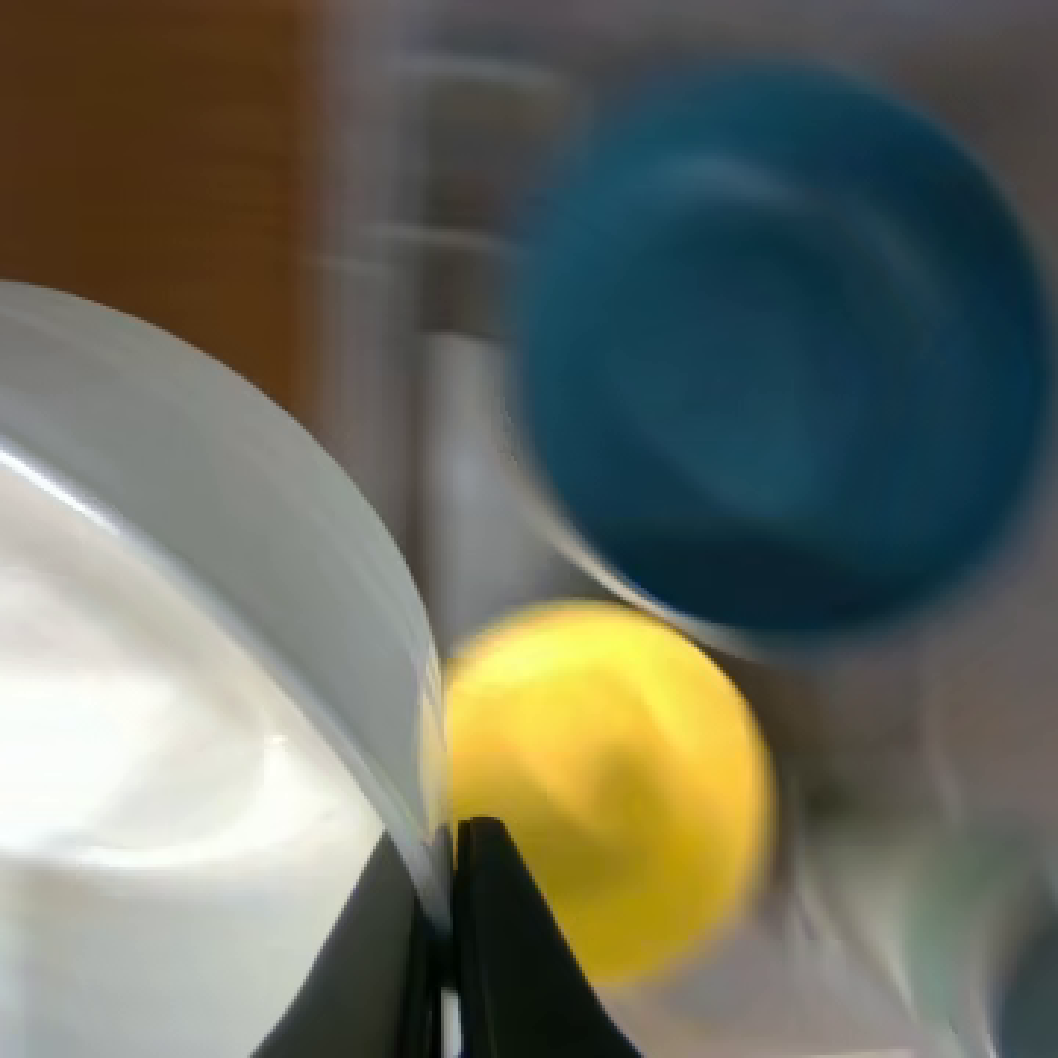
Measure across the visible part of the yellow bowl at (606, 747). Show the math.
Actual size ≈ 13.2 cm
Edge pixels: (493, 629), (732, 916)
Size in the image = sqrt((732 - 493)^2 + (916 - 629)^2) = 373 px
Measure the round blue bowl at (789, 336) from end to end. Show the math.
Actual size ≈ 19.7 cm
Edge pixels: (786, 69), (786, 639)
Size in the image = 639 - 69 = 570 px
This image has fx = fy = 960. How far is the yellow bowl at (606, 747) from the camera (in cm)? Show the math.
Depth = focal length * actual size / size in the image = 960 * 13.2 / 373 = 34.0 cm
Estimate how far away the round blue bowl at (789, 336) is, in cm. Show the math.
Depth = focal length * actual size / size in the image = 960 * 19.7 / 570 = 33.2 cm
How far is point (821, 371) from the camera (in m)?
0.358
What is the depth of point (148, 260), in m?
0.369
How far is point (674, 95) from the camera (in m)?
0.337
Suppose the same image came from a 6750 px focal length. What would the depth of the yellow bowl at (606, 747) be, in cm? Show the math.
Depth = focal length * actual size / size in the image = 6750 * 13.2 / 373 = 238.9 cm
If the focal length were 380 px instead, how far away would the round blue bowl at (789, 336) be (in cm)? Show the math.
Depth = focal length * actual size / size in the image = 380 * 19.7 / 570 = 13.1 cm
